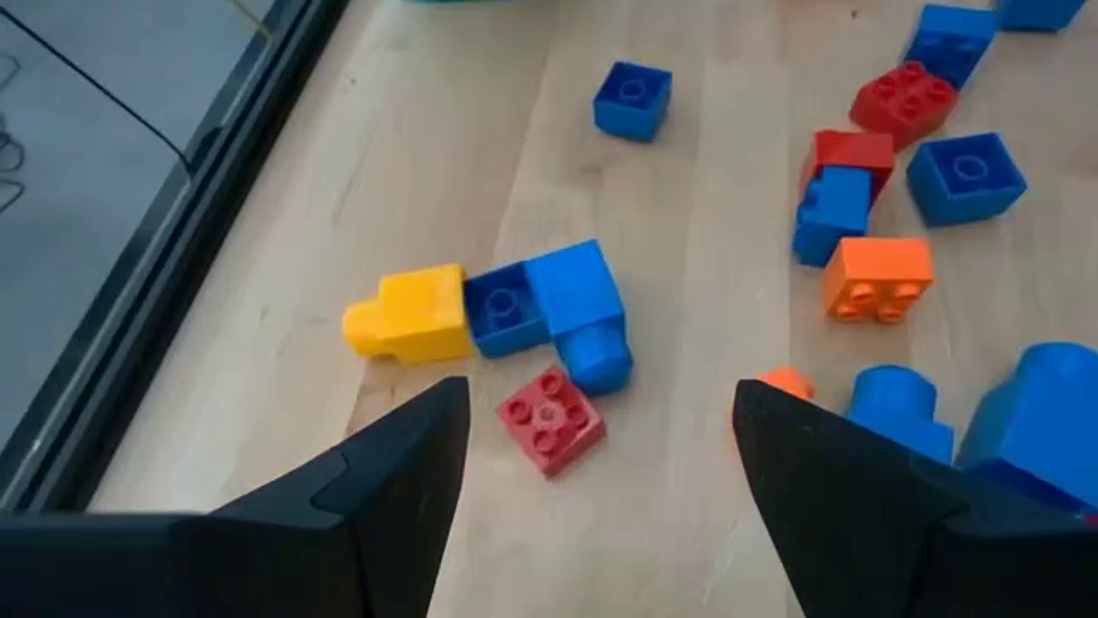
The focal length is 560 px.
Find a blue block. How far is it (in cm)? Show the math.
Location: (966, 182)
Edges: (960, 138), (972, 220)
Size in the image = sqrt((972 - 960)^2 + (220 - 138)^2) = 83 px
Actual size: about 3.7 cm
Distance from the camera = focal length * actual size / size in the image = 560 * 3.7 / 83 = 25.0 cm
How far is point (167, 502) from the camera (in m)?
0.24
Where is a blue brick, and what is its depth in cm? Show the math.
Location: (832, 212)
Edges: (826, 264), (837, 167)
Size in the image = sqrt((837 - 826)^2 + (264 - 167)^2) = 98 px
Actual size: about 4.2 cm
Distance from the camera = focal length * actual size / size in the image = 560 * 4.2 / 98 = 24.0 cm
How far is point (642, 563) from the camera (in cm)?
20.8
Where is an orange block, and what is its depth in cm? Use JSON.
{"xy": [879, 273], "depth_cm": 21.3}
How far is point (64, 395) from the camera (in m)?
0.25
